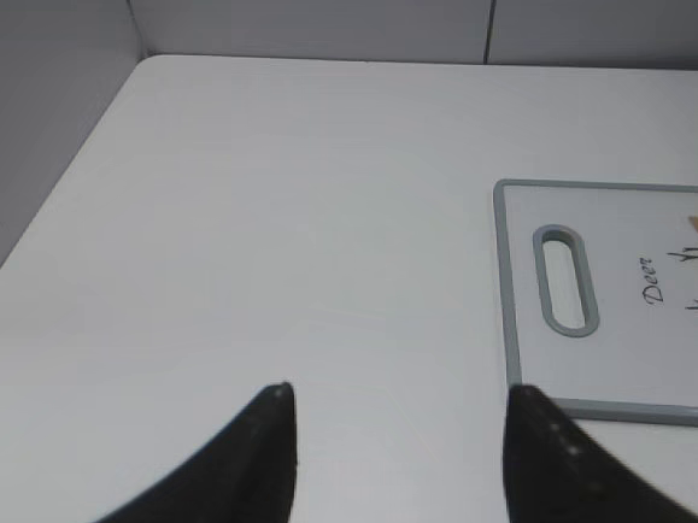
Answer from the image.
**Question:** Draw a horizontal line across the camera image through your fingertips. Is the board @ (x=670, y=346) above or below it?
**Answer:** above

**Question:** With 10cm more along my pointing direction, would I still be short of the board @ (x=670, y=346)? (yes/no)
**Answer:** yes

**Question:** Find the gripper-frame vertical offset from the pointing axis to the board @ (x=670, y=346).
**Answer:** down by 12.0cm

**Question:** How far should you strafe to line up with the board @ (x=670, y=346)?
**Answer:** right by 19.0cm

